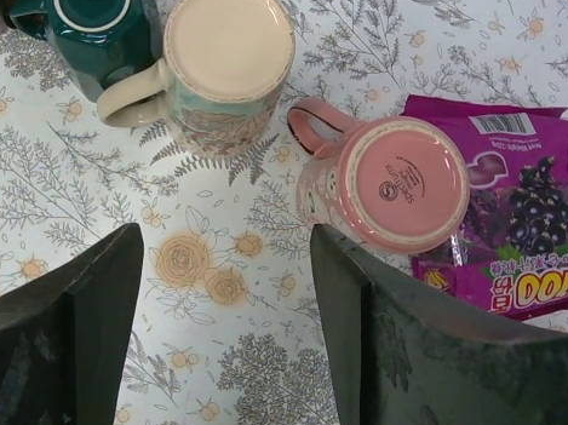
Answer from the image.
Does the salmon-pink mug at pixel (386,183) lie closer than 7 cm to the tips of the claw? no
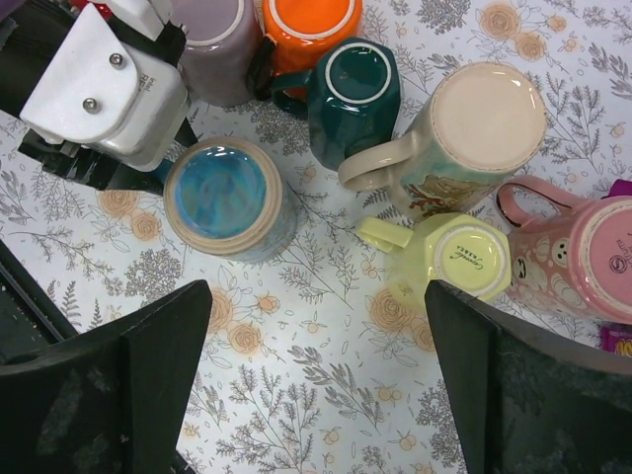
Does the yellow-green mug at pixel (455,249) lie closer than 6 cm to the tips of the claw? no
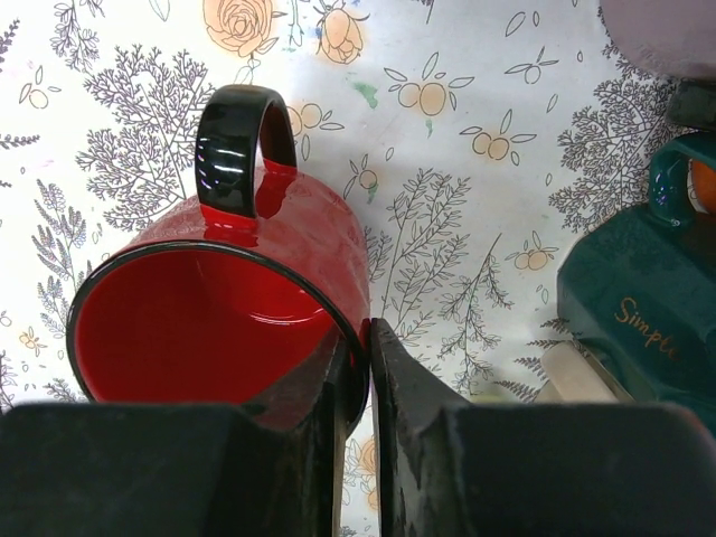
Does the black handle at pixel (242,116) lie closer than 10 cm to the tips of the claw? yes
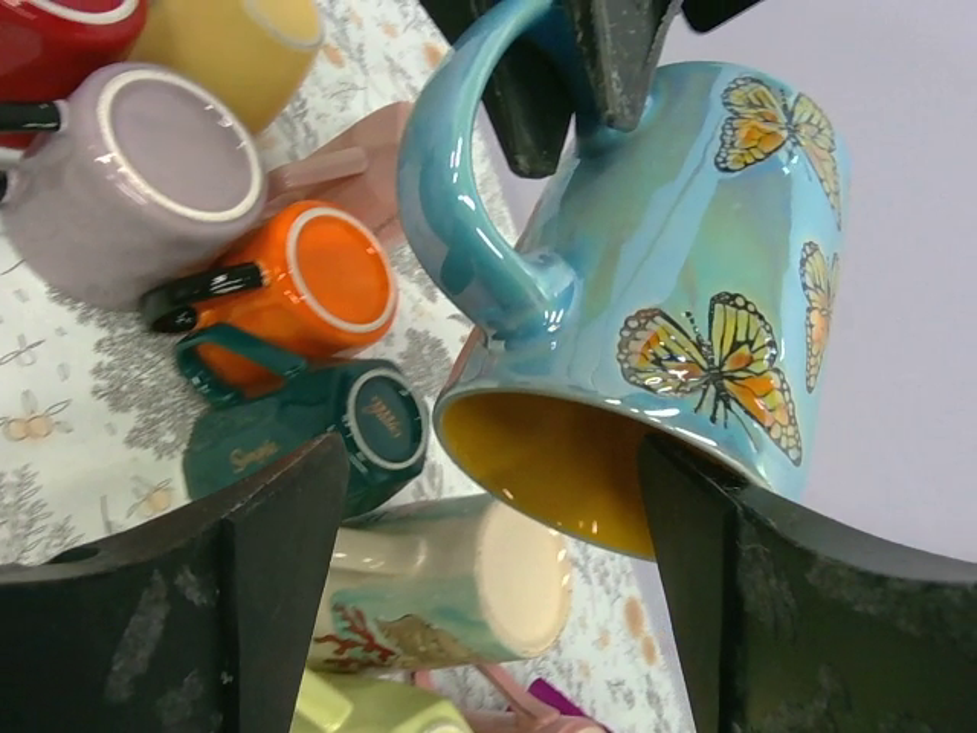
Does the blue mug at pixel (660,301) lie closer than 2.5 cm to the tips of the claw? no
